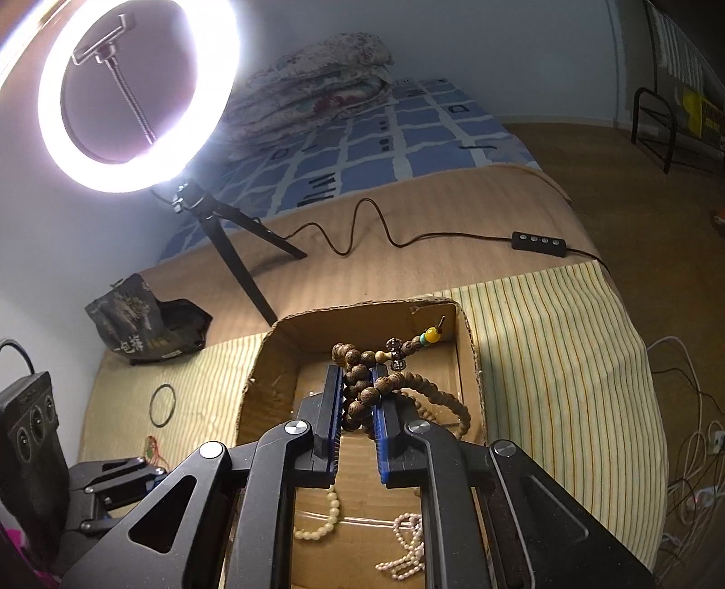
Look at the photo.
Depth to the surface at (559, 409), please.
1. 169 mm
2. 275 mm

1

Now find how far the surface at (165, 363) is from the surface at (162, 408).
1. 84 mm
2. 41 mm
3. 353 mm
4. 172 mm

1

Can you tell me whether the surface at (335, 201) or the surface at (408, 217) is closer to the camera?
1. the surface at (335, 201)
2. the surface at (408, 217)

2

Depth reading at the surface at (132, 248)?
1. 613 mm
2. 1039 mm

1

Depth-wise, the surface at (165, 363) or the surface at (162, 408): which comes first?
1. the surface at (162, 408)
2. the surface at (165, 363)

1

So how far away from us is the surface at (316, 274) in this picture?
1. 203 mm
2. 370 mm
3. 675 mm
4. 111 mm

2

